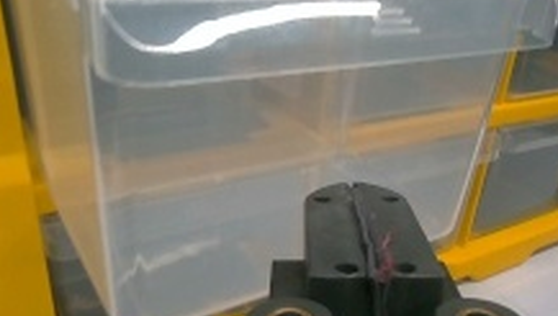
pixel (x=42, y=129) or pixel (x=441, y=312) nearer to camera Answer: Pixel (x=441, y=312)
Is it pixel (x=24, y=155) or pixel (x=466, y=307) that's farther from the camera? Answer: Pixel (x=24, y=155)
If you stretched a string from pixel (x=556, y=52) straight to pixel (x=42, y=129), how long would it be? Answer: About 277 millimeters
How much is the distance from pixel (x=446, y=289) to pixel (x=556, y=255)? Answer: About 360 millimeters
